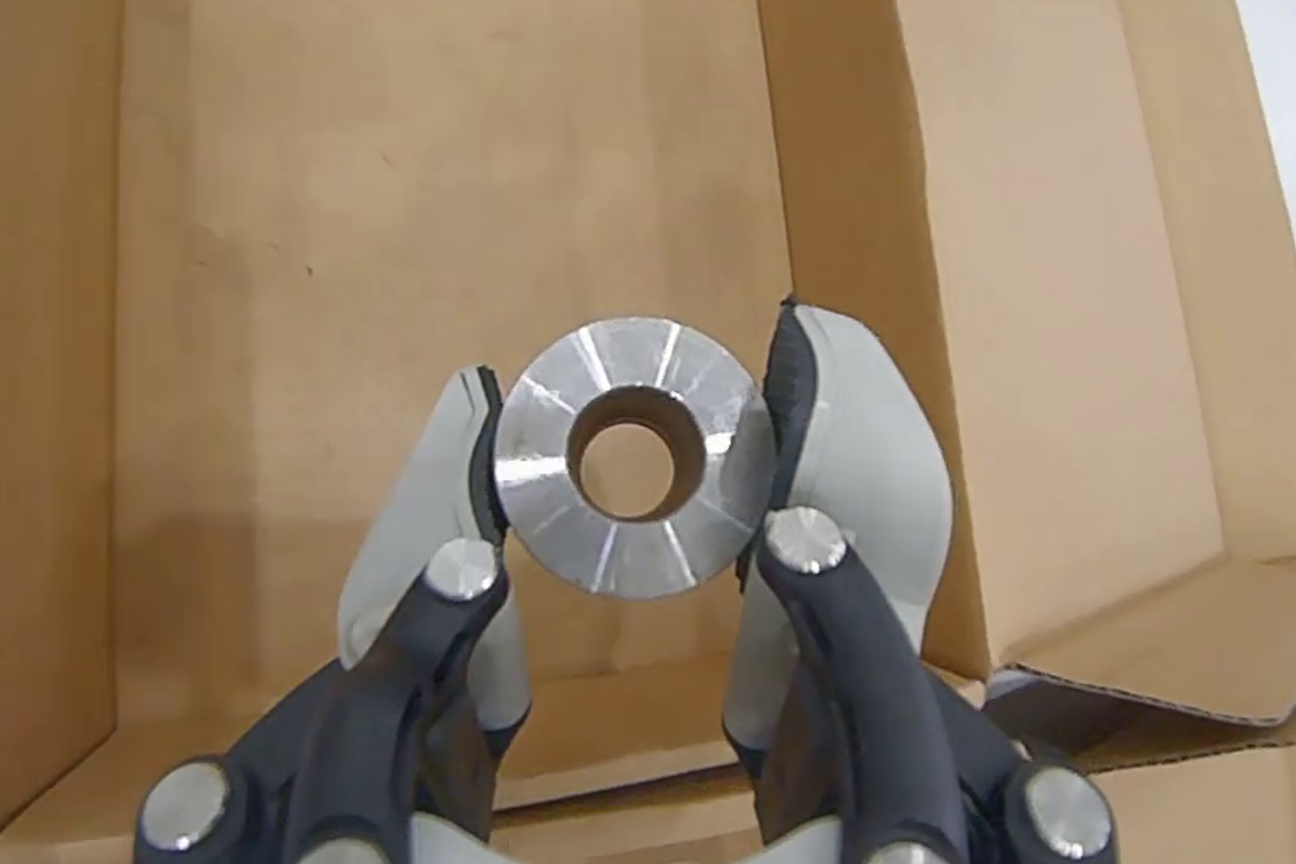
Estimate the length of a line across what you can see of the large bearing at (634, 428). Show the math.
Real size ≈ 4.1 cm
Opposite edges: (634, 318), (634, 598)
Apparent size = 598 - 318 = 280 px
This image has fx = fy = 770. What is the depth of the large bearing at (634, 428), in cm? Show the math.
Distance = focal length * real size / apparent size = 770 * 4.1 / 280 = 11.3 cm
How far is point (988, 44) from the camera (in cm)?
23.8
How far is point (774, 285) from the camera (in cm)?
25.7
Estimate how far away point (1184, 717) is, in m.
0.175
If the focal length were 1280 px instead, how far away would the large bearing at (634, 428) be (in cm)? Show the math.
Distance = focal length * real size / apparent size = 1280 * 4.1 / 280 = 18.7 cm
